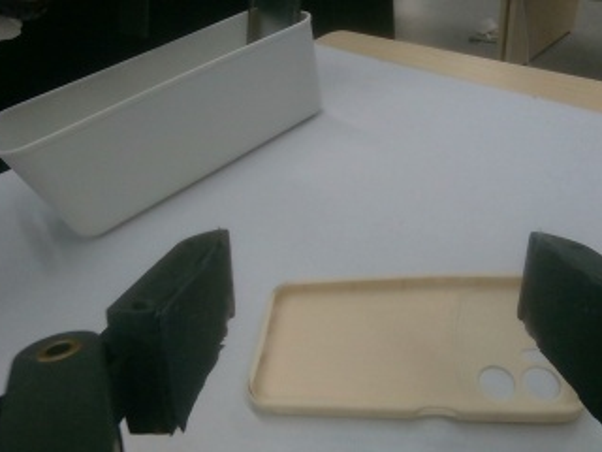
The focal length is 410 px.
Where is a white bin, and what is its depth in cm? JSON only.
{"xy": [158, 121], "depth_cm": 32.6}
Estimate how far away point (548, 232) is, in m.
0.267
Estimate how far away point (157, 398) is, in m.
0.067
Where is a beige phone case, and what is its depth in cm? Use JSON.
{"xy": [384, 347], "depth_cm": 22.7}
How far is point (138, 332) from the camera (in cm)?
6.4
